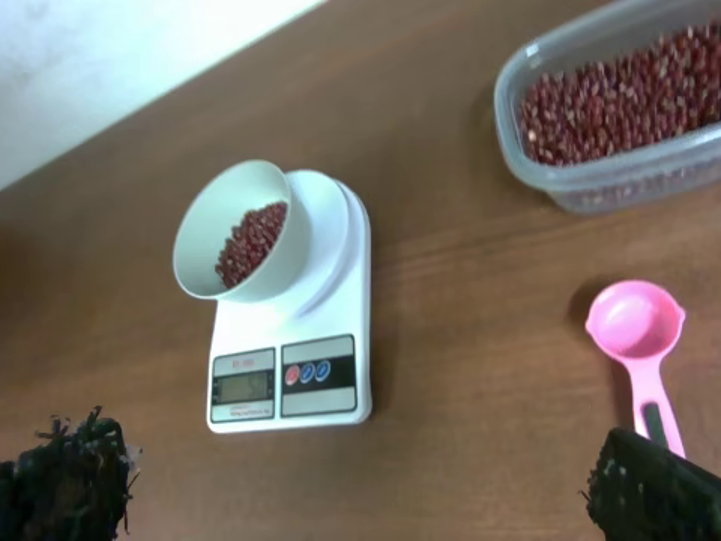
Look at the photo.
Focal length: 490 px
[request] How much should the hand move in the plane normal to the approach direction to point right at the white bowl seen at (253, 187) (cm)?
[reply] You'd move 10.1 cm left and 3.9 cm down.
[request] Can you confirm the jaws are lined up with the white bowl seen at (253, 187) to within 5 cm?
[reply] no
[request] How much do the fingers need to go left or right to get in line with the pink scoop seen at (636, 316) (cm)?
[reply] 15.2 cm right or so.
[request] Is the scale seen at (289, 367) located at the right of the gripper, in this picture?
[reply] no
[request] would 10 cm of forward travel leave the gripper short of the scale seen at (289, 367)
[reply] yes
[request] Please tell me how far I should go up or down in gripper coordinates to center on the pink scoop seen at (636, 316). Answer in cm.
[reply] Shift 6.7 cm down.
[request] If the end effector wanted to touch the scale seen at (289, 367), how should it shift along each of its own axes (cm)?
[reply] Go 6.3 cm left, 15.7 cm down and 24.4 cm forward.
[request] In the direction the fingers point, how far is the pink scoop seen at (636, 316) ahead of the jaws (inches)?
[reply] About 6.7 in, forward only.
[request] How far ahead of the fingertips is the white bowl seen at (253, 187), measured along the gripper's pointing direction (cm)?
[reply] 34.1 cm.
